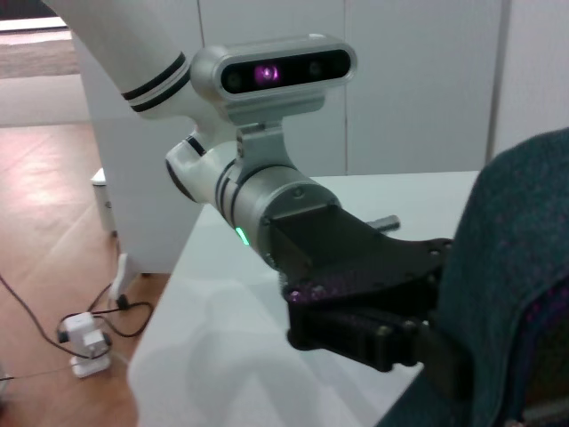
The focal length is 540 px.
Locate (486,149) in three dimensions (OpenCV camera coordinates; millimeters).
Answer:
(481, -165, 1329)

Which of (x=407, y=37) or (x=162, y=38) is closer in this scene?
(x=162, y=38)

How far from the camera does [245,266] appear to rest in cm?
53.2

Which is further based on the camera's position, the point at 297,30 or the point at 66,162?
the point at 66,162

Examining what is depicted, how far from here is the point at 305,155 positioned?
141.5cm

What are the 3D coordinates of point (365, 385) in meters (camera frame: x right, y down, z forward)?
(0.054, 0.122, 0.388)

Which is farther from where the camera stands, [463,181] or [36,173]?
[36,173]

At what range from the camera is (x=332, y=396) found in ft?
1.245

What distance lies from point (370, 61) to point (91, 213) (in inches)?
55.71

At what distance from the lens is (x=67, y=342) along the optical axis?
57.63 inches

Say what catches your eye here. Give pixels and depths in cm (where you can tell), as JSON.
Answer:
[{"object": "fabric", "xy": [524, 267]}, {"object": "small white adapter", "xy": [84, 343], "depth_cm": 134.8}]

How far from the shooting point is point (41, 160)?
2.758 meters

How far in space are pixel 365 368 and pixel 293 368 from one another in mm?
54

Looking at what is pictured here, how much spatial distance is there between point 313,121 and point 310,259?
115.6 cm

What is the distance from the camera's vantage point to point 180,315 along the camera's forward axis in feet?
1.521

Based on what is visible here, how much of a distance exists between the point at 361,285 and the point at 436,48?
1138mm

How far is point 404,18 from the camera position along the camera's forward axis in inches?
48.10

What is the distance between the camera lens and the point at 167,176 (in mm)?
1552
